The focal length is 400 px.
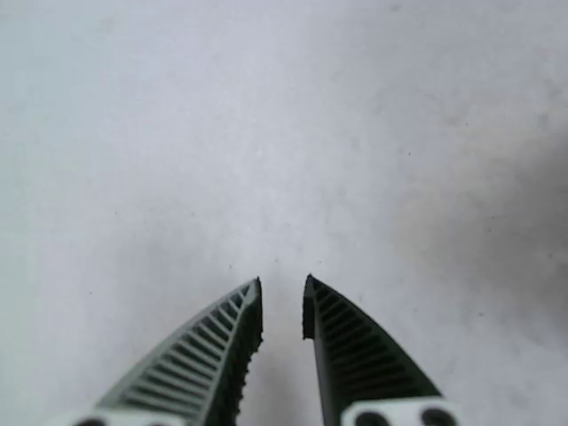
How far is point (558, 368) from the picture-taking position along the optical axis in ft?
0.465

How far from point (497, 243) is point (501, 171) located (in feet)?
0.098

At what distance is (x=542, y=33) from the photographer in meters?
0.173

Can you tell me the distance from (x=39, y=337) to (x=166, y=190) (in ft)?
0.339

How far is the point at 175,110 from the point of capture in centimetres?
22.0

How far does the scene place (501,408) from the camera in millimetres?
143

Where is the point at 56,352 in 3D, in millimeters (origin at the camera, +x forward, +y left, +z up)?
(209, 112, -75)

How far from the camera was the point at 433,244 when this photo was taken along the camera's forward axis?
16.4cm

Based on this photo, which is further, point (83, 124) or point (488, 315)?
point (83, 124)

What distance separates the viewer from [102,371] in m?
0.197

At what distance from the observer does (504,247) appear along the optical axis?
15.7 centimetres

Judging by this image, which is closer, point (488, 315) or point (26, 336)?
point (488, 315)

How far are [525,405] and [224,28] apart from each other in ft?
0.728

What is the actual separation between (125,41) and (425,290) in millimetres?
221

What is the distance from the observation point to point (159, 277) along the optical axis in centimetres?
20.0

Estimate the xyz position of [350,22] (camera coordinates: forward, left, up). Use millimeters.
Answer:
(202, -38, 92)

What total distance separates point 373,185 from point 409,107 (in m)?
0.040

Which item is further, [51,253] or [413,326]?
[51,253]

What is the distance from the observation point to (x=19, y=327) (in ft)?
0.717

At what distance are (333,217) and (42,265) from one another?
16.3cm

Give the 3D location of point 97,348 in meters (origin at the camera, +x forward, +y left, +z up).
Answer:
(0.202, 0.088, -0.070)
